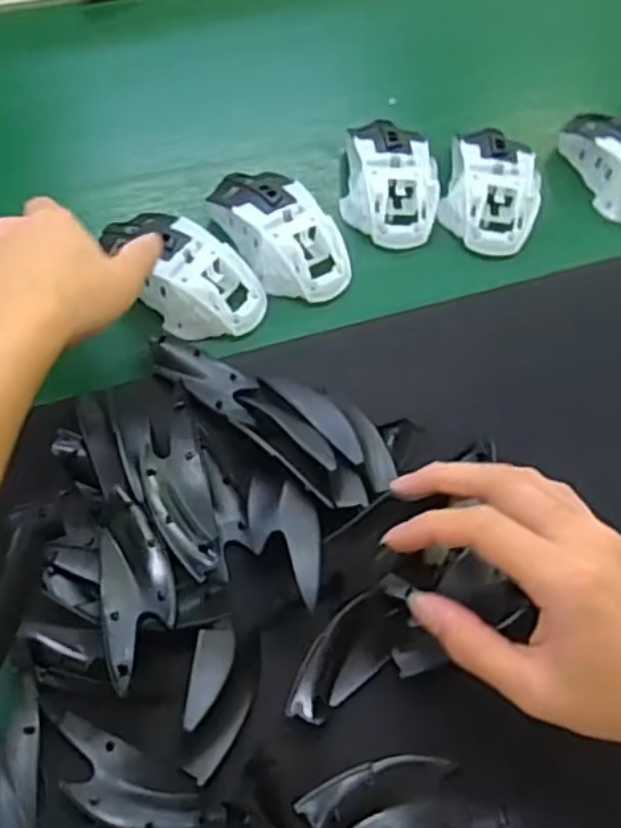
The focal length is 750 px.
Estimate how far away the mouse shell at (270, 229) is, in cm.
49.0
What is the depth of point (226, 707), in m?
0.34
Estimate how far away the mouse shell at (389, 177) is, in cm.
51.8
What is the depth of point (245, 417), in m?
0.39
